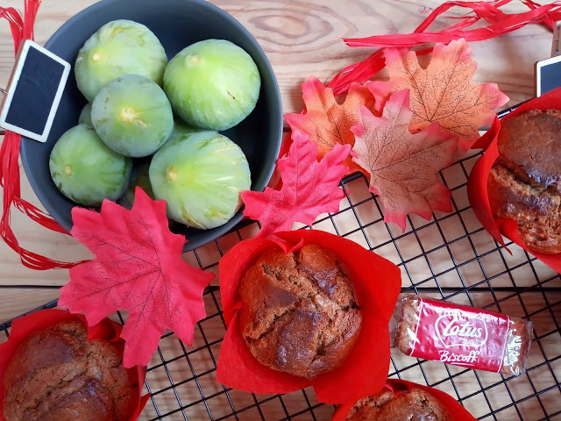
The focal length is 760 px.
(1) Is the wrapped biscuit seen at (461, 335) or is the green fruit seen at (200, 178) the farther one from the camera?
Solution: the wrapped biscuit
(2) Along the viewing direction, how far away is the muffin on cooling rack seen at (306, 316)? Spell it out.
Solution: thirty-seven centimetres
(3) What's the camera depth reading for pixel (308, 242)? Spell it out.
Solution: thirty-nine centimetres
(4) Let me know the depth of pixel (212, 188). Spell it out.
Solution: thirty-five centimetres
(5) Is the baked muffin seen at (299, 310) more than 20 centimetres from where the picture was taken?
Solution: yes
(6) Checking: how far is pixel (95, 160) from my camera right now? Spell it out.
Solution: thirty-five centimetres
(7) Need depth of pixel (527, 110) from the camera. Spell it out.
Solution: thirty-nine centimetres
